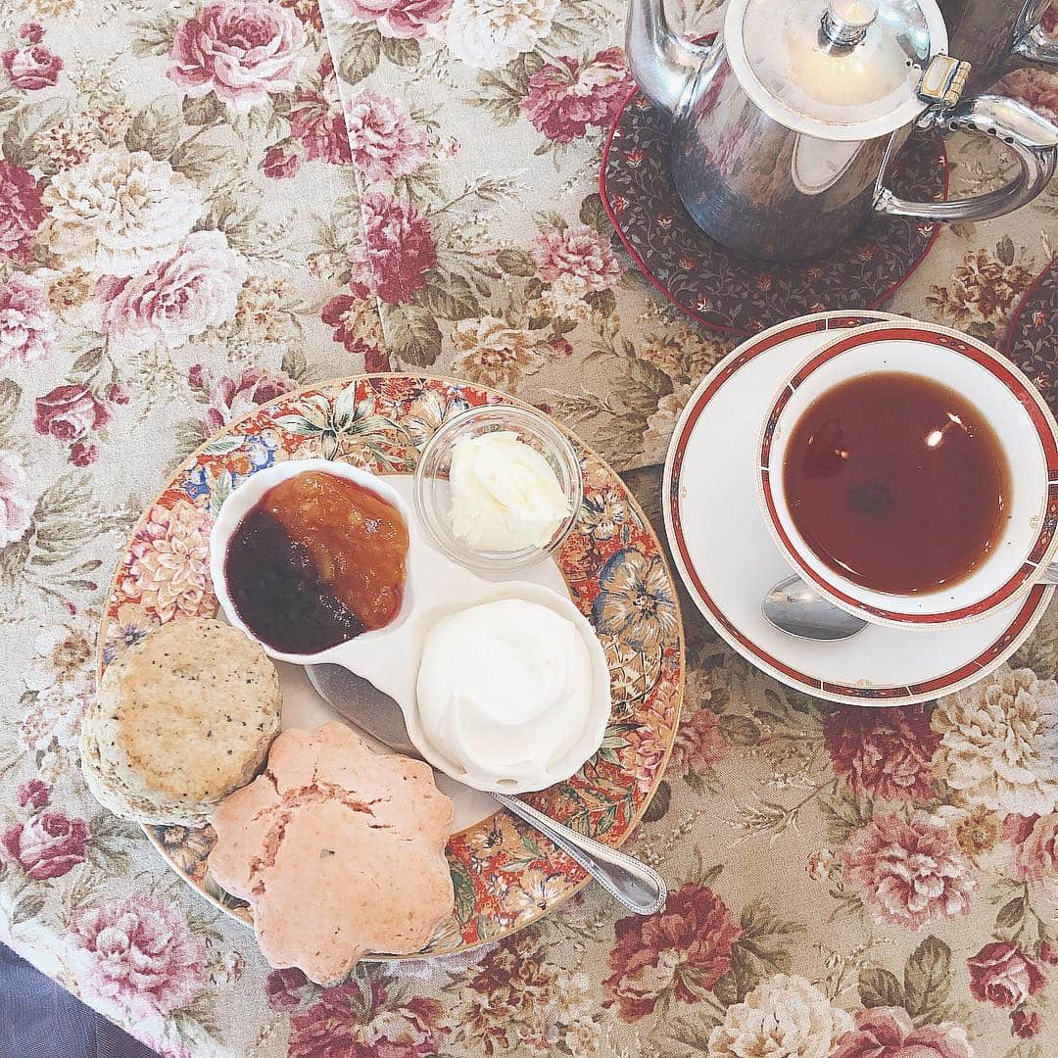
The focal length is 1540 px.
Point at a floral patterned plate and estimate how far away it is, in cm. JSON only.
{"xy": [585, 565], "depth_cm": 57.7}
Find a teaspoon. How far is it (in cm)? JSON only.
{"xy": [577, 845], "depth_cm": 55.1}
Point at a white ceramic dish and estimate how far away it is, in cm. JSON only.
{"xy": [412, 624], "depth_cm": 55.1}
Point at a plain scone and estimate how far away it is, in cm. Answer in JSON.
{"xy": [335, 853], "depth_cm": 52.1}
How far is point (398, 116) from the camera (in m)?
0.622
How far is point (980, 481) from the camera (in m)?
0.533
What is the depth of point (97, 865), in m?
0.575
